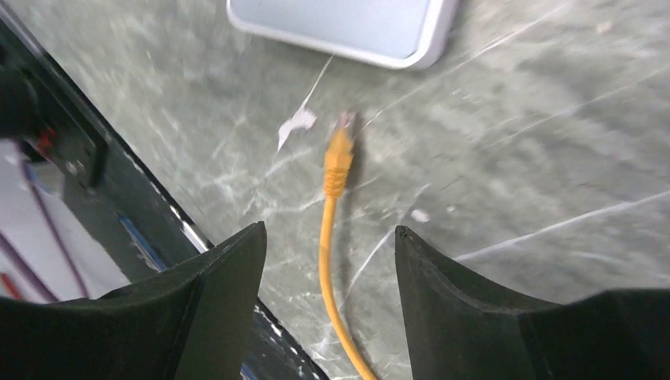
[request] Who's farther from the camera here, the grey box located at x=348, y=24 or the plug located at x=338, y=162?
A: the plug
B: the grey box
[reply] A
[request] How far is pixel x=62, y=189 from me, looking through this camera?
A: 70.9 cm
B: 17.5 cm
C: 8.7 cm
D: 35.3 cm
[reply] D
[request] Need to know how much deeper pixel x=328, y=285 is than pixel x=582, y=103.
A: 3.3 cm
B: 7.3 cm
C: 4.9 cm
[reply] B
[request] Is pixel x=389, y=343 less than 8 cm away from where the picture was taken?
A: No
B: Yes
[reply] A
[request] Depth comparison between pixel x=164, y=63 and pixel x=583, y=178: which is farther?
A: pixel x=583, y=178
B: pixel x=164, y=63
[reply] B
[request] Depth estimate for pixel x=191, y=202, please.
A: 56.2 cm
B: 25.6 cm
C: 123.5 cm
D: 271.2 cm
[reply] B
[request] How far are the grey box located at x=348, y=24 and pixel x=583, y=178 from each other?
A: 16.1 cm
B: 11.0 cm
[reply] B
